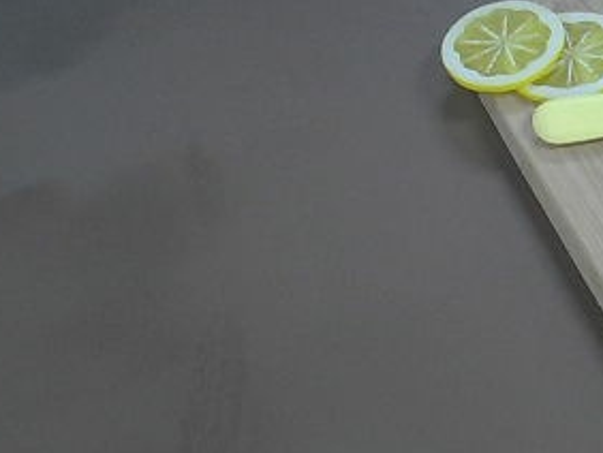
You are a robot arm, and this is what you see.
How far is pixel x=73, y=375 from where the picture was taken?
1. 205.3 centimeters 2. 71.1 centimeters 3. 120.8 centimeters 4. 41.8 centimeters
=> 4. 41.8 centimeters
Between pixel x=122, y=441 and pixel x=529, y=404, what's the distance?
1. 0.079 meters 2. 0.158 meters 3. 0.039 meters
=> 2. 0.158 meters
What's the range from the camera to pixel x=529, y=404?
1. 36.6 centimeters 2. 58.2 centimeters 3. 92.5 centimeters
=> 1. 36.6 centimeters
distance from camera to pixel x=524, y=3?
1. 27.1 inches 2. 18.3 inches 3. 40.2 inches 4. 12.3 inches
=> 2. 18.3 inches
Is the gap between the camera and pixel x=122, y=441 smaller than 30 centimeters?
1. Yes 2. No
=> 2. No
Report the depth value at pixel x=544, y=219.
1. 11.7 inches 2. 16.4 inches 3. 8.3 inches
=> 2. 16.4 inches
